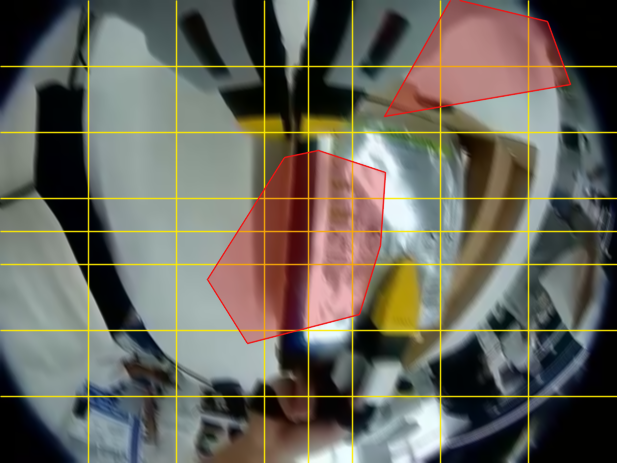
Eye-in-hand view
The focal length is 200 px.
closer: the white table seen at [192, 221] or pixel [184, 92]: Pixel [184, 92]
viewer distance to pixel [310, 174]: 0.11 m
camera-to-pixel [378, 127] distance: 0.11 m
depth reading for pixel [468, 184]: 0.13 m
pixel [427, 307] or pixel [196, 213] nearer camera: Pixel [427, 307]
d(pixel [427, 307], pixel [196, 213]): 0.23 m
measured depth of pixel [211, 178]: 0.18 m
